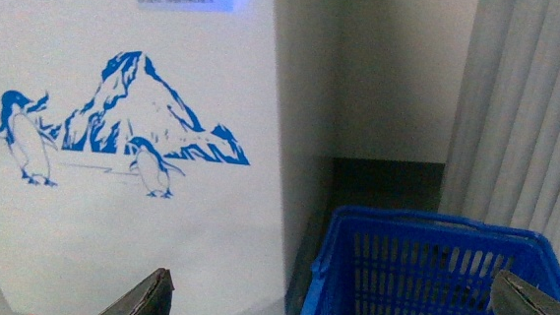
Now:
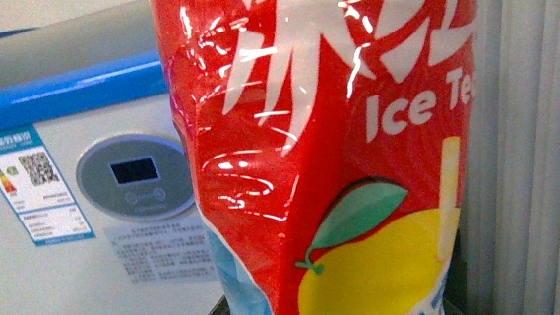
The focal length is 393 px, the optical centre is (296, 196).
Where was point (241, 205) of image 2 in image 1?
moved
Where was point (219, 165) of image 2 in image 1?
out of view
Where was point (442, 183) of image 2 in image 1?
moved
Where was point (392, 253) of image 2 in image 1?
out of view
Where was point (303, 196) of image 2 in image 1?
moved
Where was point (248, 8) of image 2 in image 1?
out of view
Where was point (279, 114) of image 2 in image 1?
out of view
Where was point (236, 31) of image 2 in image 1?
out of view
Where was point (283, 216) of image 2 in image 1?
moved
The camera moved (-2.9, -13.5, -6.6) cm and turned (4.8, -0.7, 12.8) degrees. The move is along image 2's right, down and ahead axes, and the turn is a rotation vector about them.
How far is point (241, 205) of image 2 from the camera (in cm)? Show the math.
Same point in image 1: it moved, so can't triangulate
Depth ≈ 6.3 cm
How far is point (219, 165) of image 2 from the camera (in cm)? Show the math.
Same point in image 1: out of view, so can't triangulate
Depth ≈ 6.3 cm
